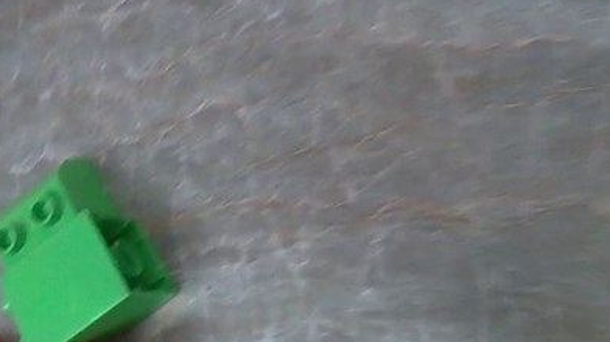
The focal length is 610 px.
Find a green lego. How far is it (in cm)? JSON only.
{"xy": [77, 266], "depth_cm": 18.5}
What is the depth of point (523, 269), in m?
0.18
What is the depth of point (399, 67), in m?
0.20
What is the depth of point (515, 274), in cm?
17.9
